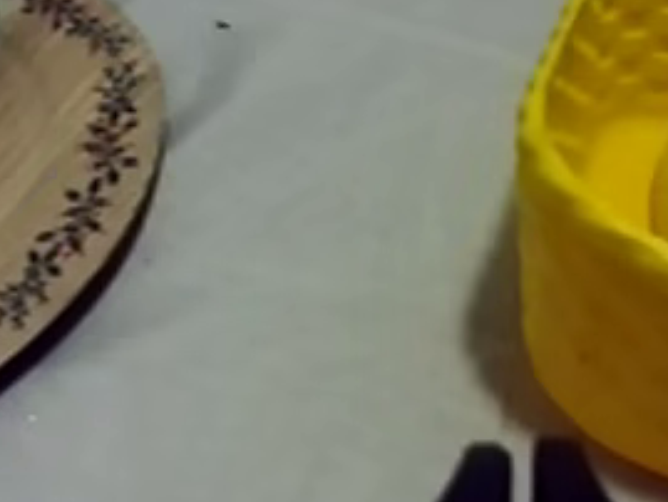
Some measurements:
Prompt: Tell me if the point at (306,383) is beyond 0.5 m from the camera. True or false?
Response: False.

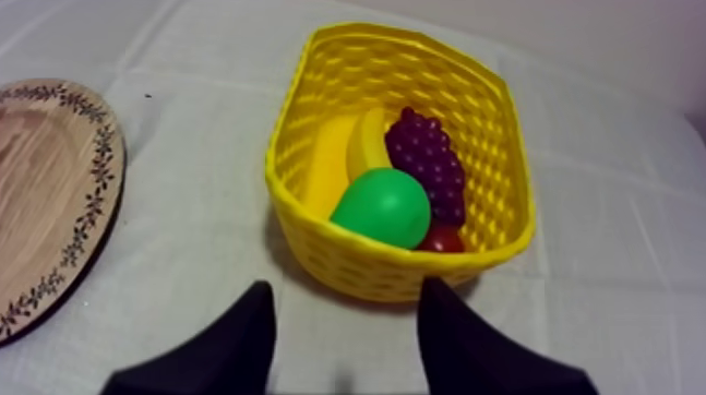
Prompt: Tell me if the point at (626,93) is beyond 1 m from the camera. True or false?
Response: False.

